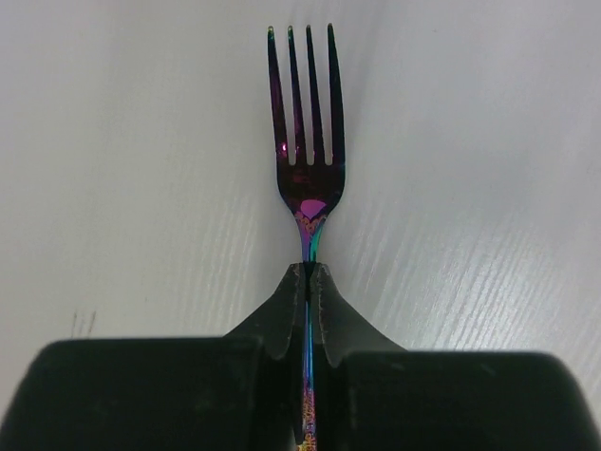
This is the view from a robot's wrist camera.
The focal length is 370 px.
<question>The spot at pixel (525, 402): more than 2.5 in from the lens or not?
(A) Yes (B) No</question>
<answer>(B) No</answer>
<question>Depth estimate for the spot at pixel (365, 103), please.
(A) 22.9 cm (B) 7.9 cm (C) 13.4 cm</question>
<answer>(C) 13.4 cm</answer>
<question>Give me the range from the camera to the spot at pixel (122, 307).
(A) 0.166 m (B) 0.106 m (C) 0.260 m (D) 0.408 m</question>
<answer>(A) 0.166 m</answer>
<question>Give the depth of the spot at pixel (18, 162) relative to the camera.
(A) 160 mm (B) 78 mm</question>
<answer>(A) 160 mm</answer>
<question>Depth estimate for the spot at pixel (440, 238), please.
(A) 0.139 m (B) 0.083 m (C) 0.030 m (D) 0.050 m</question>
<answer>(A) 0.139 m</answer>
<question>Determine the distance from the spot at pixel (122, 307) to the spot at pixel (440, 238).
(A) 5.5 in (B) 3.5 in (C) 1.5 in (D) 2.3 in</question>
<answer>(A) 5.5 in</answer>
